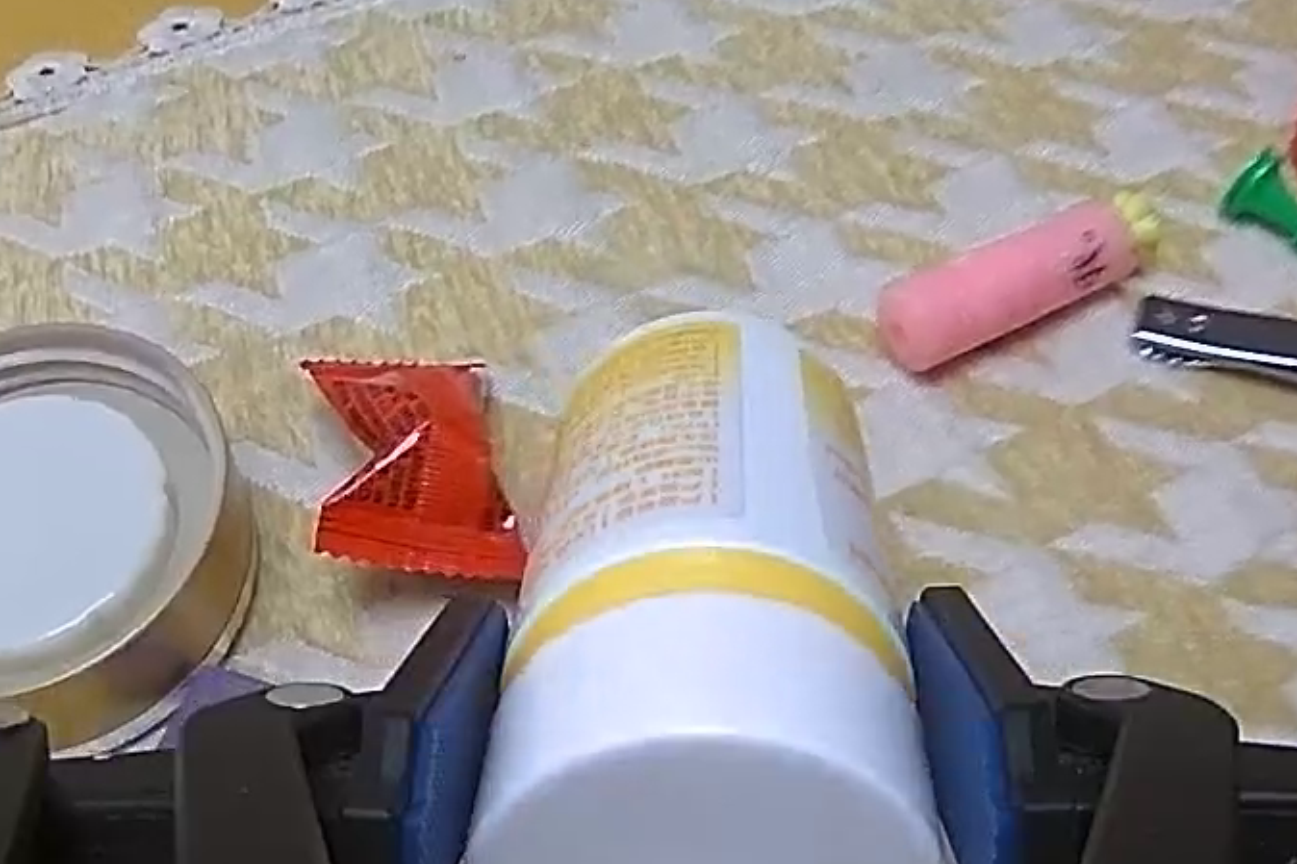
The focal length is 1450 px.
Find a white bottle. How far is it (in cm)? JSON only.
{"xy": [701, 539], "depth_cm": 13.8}
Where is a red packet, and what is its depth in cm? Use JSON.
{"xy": [416, 468], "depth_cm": 22.4}
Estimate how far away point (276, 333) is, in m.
0.270
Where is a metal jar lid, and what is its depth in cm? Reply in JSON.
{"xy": [31, 520], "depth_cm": 21.4}
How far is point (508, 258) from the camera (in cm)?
28.6
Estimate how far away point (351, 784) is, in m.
0.103
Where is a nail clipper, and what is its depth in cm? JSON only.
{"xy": [1274, 351], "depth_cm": 26.1}
